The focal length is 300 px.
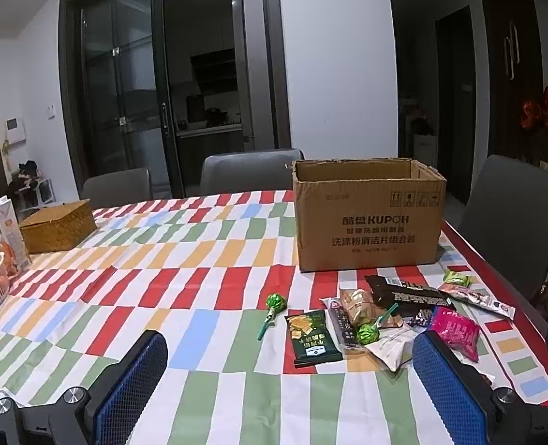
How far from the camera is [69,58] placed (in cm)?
151.3

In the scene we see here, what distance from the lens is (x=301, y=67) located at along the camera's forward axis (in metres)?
1.423

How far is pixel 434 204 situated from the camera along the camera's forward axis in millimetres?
402

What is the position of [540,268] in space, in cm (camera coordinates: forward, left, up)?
(54.7, -70.6, -10.3)

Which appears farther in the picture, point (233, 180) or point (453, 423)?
point (233, 180)

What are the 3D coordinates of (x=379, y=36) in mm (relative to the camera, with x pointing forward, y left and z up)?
(1294, -541, 1009)

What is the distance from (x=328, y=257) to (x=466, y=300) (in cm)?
22.0

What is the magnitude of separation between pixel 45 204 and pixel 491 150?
3696mm

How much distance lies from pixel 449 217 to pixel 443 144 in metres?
1.250

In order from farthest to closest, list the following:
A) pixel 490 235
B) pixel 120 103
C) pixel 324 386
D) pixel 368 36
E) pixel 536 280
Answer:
pixel 120 103 → pixel 368 36 → pixel 490 235 → pixel 536 280 → pixel 324 386

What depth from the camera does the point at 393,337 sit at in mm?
284

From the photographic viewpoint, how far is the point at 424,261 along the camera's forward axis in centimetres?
44.8

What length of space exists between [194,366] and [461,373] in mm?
306

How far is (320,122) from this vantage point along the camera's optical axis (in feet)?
5.014

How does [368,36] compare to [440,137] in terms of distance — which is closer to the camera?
[368,36]

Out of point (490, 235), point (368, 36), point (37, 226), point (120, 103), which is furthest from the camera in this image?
point (120, 103)

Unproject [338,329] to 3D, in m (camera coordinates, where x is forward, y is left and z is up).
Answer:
(0.328, -0.076, -0.125)

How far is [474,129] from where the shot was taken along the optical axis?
7.739 feet

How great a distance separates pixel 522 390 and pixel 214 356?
359 mm

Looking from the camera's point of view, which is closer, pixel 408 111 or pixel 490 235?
pixel 490 235

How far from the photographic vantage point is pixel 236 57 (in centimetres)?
167.1

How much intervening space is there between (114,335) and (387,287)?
38.1 centimetres

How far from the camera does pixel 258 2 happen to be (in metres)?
1.396
